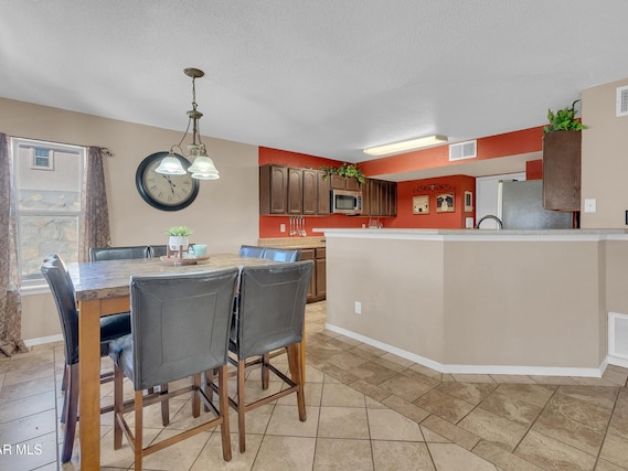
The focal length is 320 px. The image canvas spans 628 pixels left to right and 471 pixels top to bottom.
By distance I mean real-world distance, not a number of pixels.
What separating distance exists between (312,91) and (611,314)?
3.25 m

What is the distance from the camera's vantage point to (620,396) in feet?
7.10

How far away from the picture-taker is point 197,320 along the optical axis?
1.51 m

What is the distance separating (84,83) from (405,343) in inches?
141

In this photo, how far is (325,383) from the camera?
7.93 feet

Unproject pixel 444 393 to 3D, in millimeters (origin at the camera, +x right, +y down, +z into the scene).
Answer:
(914, 1106, 2229)

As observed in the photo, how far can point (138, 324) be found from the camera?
1.37 m

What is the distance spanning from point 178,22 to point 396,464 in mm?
2767

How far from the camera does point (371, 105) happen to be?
3.30 meters

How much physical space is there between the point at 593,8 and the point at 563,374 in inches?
98.0

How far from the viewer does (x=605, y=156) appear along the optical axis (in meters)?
2.71

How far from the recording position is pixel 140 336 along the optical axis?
1390mm

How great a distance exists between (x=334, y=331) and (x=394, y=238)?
4.35 ft

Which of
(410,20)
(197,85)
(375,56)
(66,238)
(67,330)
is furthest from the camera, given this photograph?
(66,238)

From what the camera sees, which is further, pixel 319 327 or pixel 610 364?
pixel 319 327

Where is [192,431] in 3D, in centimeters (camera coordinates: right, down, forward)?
(-58, 94, 155)

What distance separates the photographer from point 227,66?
2.50m

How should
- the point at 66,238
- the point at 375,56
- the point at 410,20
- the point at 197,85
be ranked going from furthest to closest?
the point at 66,238 → the point at 197,85 → the point at 375,56 → the point at 410,20

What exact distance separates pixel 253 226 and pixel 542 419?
395 cm

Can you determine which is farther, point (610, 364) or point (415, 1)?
point (610, 364)

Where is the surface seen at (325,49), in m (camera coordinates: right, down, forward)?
(0.08, -1.32, 2.26)

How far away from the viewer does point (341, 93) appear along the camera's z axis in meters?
3.00

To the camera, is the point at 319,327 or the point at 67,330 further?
the point at 319,327
